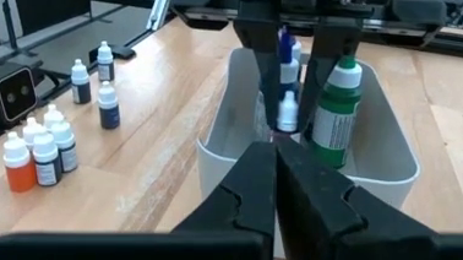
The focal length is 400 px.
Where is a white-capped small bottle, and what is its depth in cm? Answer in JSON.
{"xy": [81, 86], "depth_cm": 42.7}
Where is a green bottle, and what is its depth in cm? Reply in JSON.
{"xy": [335, 115], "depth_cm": 33.5}
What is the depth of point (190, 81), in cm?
50.5
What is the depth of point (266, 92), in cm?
27.3
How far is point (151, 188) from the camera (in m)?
0.32
